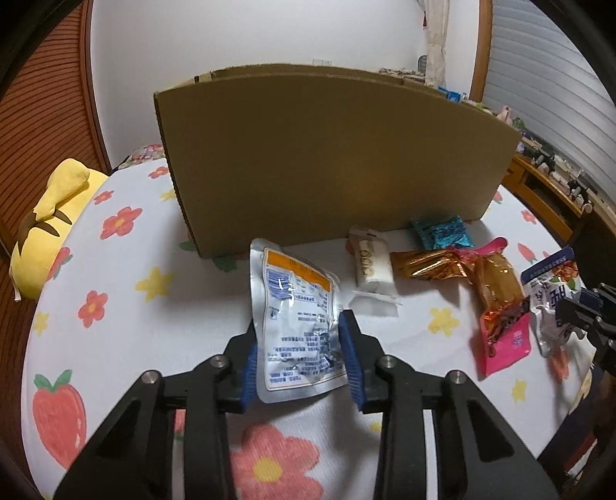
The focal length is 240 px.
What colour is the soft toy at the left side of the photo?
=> The soft toy is yellow.
Okay, the gold wrapper at pixel (427, 264) versus the teal packet at pixel (441, 231): which one's closer to the camera?
=> the gold wrapper
How far back from the lens is the amber packet at pixel (499, 292)? Use centimetres.
=> 12.5 cm
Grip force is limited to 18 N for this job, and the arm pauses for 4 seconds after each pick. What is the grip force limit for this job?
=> The grip force limit is 18 N.
Which is the closer of the two, the point at (365, 410) or the spot at pixel (372, 264)?
=> the point at (365, 410)
Report the depth value at the cardboard box at pixel (331, 154). Use centimetres.
=> 12.7 cm
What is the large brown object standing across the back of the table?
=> It is a cardboard box.
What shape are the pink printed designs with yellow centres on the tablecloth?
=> Flowers
